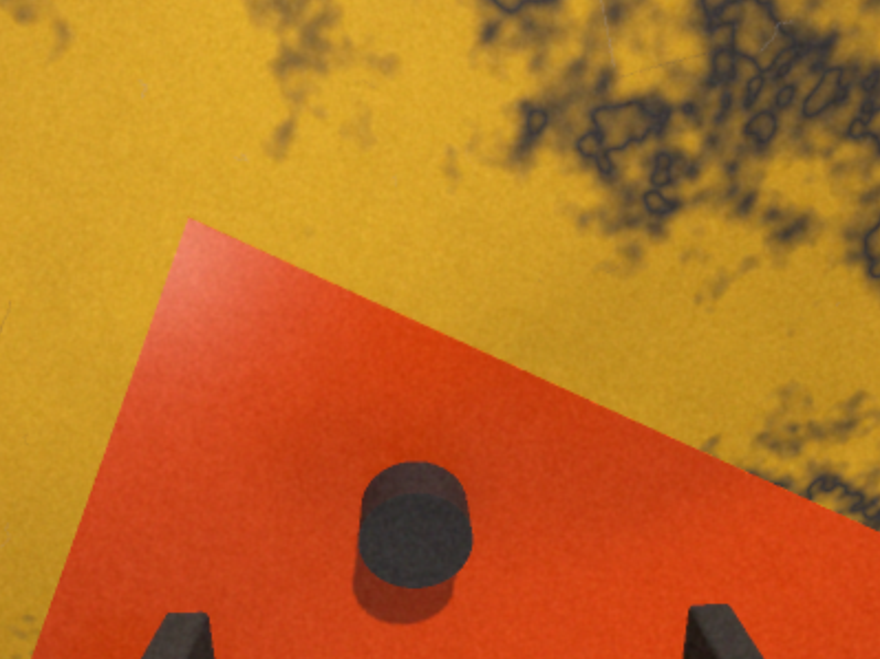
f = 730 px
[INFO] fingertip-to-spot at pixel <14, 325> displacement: Left by 3 in, up by 2 in, forward by 1 in
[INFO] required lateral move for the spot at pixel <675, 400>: Right
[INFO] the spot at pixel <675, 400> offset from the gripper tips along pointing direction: 2 in
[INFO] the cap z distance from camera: 6 in
